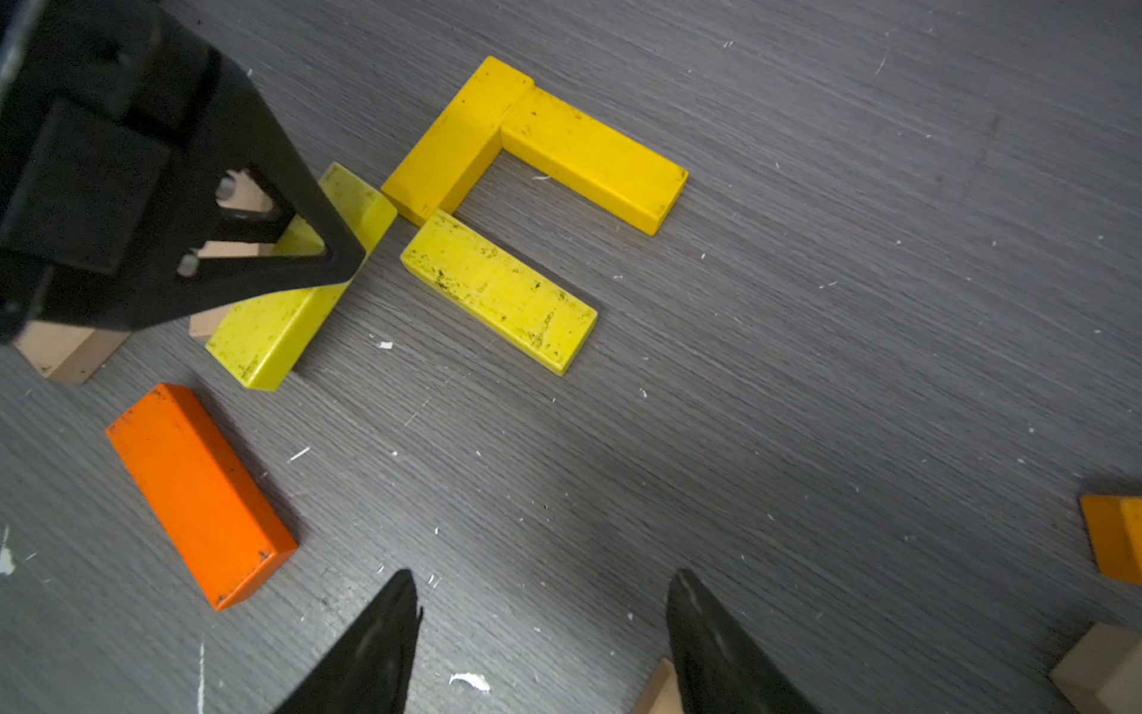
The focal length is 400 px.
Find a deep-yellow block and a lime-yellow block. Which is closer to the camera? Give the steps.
Deep-yellow block: at (458, 147), depth ≈ 19.7 cm
Lime-yellow block: at (537, 316), depth ≈ 17.3 cm
Compare the depths: 17.3 < 19.7
Closer: lime-yellow block
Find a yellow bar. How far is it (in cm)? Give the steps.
Location: (568, 144)
Edges: (510, 112), (672, 205)
Span in the image = √((672 - 510)² + (205 - 112)²) = 187 px
Real span ≈ 9.2 cm
Depth = focal length × real span / span in the image = 400 × 9.2 / 187 = 19.7 cm
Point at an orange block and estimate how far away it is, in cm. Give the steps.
Location: (232, 539)
Edges: (137, 403), (261, 584)
Span in the image = √((261 - 137)² + (584 - 403)²) = 219 px
Real span ≈ 9.0 cm
Depth = focal length × real span / span in the image = 400 × 9.0 / 219 = 16.4 cm
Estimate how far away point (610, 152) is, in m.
0.192
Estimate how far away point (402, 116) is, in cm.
22.0
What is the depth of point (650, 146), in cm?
21.0
